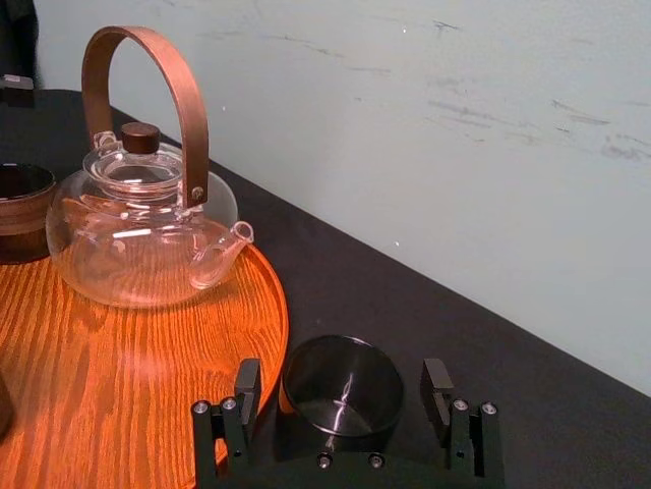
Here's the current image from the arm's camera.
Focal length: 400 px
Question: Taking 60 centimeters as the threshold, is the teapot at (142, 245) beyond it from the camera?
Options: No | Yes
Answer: No

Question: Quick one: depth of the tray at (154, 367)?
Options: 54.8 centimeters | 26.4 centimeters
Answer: 26.4 centimeters

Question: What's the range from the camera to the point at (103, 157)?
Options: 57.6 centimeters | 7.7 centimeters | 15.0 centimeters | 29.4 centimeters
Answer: 29.4 centimeters

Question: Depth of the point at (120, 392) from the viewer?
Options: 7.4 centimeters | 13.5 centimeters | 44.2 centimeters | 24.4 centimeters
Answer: 24.4 centimeters

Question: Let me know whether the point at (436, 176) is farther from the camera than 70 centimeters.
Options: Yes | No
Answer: No

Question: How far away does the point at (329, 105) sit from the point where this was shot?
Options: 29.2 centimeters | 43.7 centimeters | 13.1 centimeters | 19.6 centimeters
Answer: 43.7 centimeters

